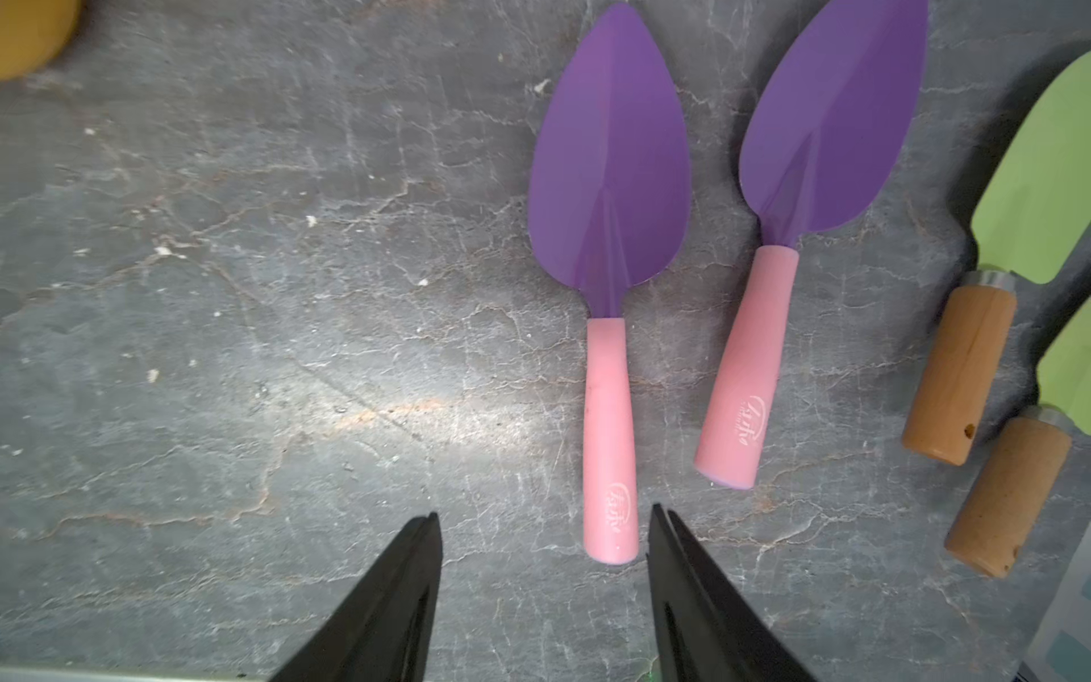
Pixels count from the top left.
[request] 4 centimetres wide hole, the pink handle at (607, 425) pass or not
Answer yes or no.
[reply] Yes
[request] How far is the pink handle at (607, 425) to the grey table at (236, 295)?
[reply] 17.6 centimetres
